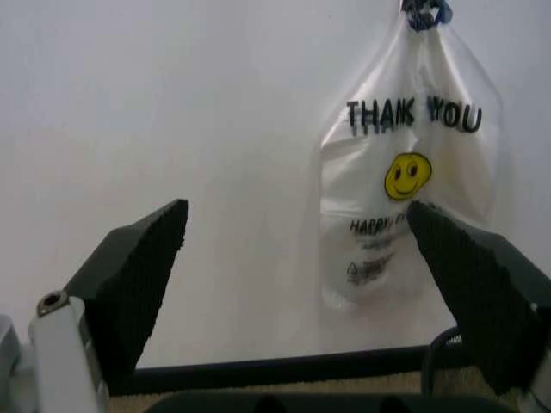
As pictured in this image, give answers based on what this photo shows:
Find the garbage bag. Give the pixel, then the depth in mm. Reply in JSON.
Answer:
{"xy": [404, 190], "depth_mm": 484}

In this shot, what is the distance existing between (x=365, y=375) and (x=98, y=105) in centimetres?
65.0

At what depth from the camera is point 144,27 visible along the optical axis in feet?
1.376

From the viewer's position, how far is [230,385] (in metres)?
0.599

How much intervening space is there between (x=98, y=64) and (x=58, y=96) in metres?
0.079

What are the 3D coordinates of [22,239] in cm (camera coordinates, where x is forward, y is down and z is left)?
(50.1, 4.3, 45.8)

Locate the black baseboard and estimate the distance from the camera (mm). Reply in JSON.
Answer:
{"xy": [275, 371], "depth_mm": 600}

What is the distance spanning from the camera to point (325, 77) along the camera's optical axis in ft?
1.480

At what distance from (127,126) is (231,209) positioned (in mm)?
198

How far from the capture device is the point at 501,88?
18.63 inches

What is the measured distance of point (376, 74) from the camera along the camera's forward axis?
431 millimetres

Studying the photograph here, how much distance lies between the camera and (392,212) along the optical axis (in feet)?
1.567

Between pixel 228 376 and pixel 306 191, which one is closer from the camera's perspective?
pixel 306 191

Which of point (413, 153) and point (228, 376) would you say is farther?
point (228, 376)

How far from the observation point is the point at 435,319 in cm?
59.4

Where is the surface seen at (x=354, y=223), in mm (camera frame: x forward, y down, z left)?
(472, 20, -134)

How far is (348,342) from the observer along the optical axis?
1.955ft

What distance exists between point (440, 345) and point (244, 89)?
572 millimetres
